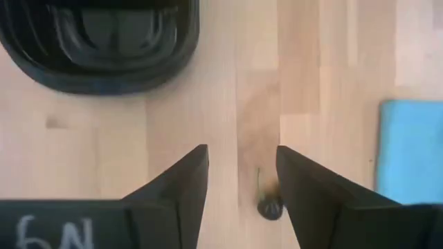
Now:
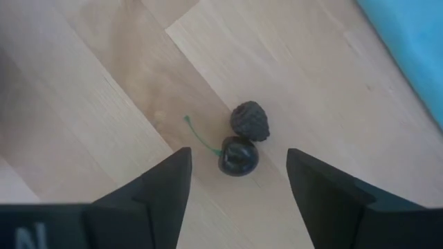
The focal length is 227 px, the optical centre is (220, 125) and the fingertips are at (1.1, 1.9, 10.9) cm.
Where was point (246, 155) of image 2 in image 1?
[276, 212]
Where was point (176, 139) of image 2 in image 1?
[243, 173]
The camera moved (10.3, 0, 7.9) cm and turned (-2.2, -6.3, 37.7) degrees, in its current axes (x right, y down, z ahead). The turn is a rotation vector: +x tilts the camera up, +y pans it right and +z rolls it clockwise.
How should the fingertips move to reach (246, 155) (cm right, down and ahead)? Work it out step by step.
Same point in image 1: (276, 212)
Lens distortion: small
Corrected for the turn = (276, 212) rotated by (2.2, 6.3, -37.7) degrees = (342, 144)
Disparity in x = 342 - 246 = 96 px
Pixels from centre = 342 - 220 = 122 px
Depth = (focal length · move right - pixels from centre · move ahead) / disparity = (227 · 10.3 - 122 · 7.9) / 96 = (2338.1 - 963.8) / 96 = 1374.3 / 96 = 14.3 cm
Right of the camera = (x - centre x) · depth / focal length = (246 - 220) · 14.3 / 227 = 1.6 cm
Down from the camera = (y - centre y) · depth / focal length = (155 - 125) · 14.3 / 227 = 1.9 cm
Offset = (right, down, depth) - fingertips = (1.6, 1.9, 14.3) - (1.1, 1.9, 10.9) = (0.5, 0.0, 3.4) cm
Between the fingers? no
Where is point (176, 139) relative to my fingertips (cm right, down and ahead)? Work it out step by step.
Same point in image 1: (243, 173)
Lens distortion: small
Corrected for the turn = (243, 173) rotated by (2.2, 6.3, -37.7) degrees = (289, 133)
Disparity in x = 289 - 176 = 113 px
Pixels from centre = 289 - 220 = 69 px
Depth = (focal length · move right - pixels from centre · move ahead) / disparity = (227 · 10.3 - 69 · 7.9) / 113 = (2338.1 - 545.1) / 113 = 1793 / 113 = 15.9 cm
Right of the camera = (x - centre x) · depth / focal length = (176 - 220) · 15.9 / 227 = -3.1 cm
Down from the camera = (y - centre y) · depth / focal length = (139 - 125) · 15.9 / 227 = 1.0 cm
Offset = (right, down, depth) - fingertips = (-3.1, 1.0, 15.9) - (1.1, 1.9, 10.9) = (-4.2, -0.9, 5.0) cm
Between the fingers? no
